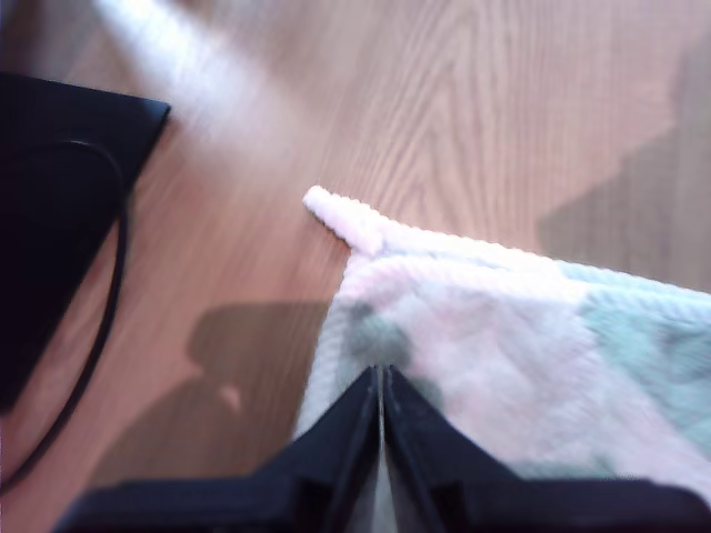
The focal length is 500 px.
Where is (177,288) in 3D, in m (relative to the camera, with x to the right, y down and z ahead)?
(-0.091, 0.008, 0.246)

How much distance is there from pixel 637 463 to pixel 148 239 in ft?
0.783

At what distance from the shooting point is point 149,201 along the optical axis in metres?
0.268

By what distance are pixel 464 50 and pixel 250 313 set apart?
17.8 centimetres

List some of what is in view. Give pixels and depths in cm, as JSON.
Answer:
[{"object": "tea towel", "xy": [523, 343], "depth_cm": 20.6}]

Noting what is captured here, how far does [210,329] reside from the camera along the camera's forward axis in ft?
0.770

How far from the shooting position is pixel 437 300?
21.1 cm

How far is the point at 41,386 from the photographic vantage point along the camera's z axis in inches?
9.36

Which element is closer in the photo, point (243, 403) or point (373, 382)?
point (373, 382)

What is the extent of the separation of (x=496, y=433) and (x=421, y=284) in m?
0.065

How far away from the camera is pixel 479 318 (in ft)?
0.687

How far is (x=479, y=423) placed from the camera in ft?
0.645

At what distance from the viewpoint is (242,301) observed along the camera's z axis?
9.33 inches

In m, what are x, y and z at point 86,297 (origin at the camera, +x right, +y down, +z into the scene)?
(-0.138, 0.012, 0.252)

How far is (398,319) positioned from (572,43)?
0.564ft

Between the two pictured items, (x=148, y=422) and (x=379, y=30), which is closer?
(x=148, y=422)

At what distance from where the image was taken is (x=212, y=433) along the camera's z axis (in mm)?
216

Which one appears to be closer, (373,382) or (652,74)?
(373,382)
